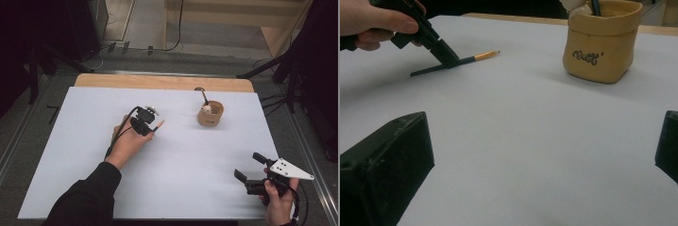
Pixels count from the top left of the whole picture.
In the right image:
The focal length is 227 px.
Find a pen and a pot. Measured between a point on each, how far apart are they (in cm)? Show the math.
Pen: at (475, 57), depth ≈ 37.6 cm
Pot: at (601, 43), depth ≈ 24.2 cm
Gap across the image ≈ 16.8 cm
Depth gap = 37.6 - 24.2 = 13.4 cm
Total distance = √(gap across the image² + depth gap²) = √(16.8² + 13.4²) = 21.5 cm
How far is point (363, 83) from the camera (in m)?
0.374
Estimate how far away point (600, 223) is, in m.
0.145
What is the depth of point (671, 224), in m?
0.137
